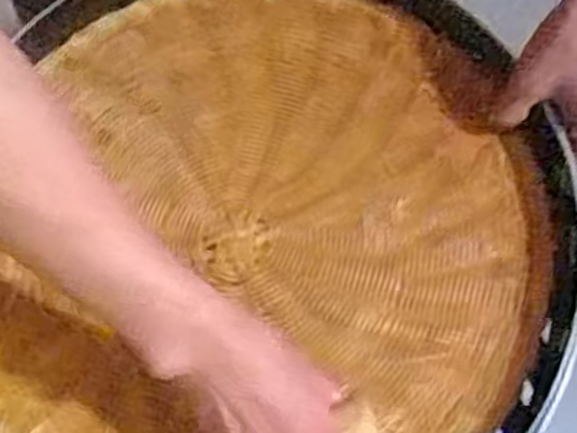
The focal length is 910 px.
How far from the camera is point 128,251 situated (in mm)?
476

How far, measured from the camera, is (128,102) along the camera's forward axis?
0.710m

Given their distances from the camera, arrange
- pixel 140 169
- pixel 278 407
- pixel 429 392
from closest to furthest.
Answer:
1. pixel 278 407
2. pixel 429 392
3. pixel 140 169

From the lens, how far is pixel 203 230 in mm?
670

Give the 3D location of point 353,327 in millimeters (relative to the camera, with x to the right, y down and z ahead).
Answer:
(45, 79, 648)

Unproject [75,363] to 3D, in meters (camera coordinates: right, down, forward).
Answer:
(-0.153, 0.106, 0.643)

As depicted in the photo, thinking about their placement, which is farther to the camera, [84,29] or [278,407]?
[84,29]

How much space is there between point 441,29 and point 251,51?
145mm

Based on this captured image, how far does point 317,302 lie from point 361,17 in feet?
0.740

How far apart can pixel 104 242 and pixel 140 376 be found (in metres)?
0.201

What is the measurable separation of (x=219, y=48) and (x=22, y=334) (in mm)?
267

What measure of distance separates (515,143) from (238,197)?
20.5cm

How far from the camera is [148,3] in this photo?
0.729 meters

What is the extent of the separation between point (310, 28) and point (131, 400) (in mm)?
315

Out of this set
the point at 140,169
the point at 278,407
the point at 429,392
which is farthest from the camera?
the point at 140,169

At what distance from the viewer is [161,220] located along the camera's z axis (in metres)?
0.675

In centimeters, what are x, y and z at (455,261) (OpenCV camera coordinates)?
(11.7, 3.2, 65.8)

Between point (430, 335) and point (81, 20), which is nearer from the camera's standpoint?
point (430, 335)

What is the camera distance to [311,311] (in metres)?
0.655

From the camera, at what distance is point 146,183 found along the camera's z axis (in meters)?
0.686

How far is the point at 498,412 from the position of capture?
24.23 inches

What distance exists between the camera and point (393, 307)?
0.649 meters
